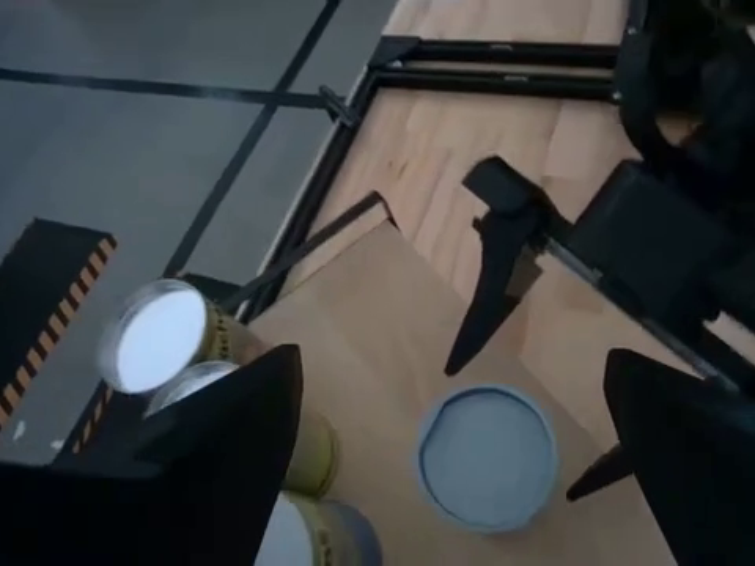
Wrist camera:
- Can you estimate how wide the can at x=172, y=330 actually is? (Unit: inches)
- 2.8 inches
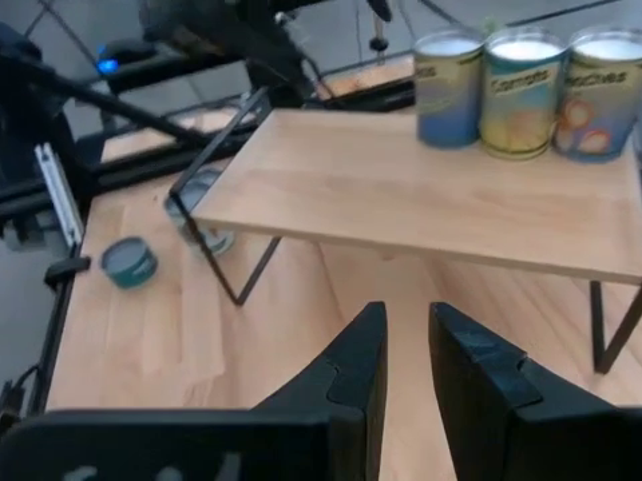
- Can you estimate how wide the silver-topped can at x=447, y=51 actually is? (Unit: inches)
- 2.3 inches
